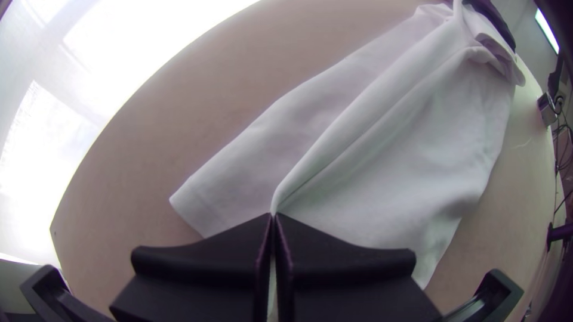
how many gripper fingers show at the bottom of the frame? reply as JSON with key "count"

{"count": 2}

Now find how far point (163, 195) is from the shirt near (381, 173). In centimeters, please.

Roughly 18.9 cm.

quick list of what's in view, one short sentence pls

A white piece of fabric on a light tabletop, dark gripper fingers, a shiny pale floor and some cables off to the right.

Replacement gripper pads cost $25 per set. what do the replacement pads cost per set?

$25 per set

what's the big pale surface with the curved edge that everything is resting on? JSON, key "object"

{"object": "table"}

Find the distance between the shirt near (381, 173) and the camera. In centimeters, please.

Roughly 14.7 cm.

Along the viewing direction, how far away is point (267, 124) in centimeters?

Roughly 16.0 cm.

